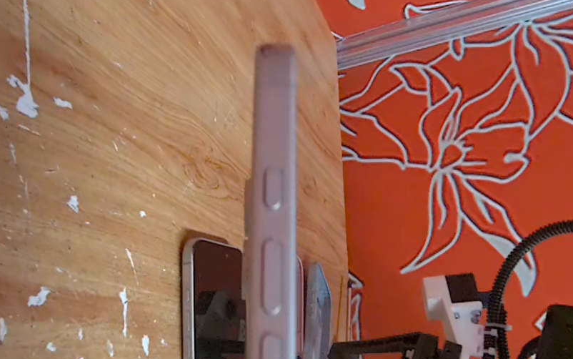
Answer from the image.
> Point (436, 257) — depth (cm)?
Approx. 72.5 cm
> How much more distant than point (196, 47) is point (309, 136) (cm)?
Approx. 24.4 cm
> What's the camera depth reading for point (72, 131) (cm)?
Approx. 22.4 cm
> Say the depth of point (246, 84). (Unit: cm)
Approx. 43.4 cm
